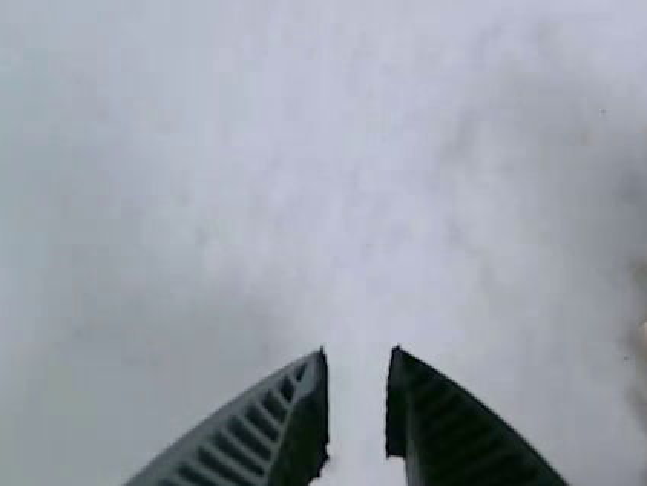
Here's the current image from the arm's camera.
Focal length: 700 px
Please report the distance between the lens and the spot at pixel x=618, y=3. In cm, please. Close to 18.2 cm.
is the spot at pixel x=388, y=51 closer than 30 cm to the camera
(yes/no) Yes
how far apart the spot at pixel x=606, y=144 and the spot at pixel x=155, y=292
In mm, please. roughly 123 mm
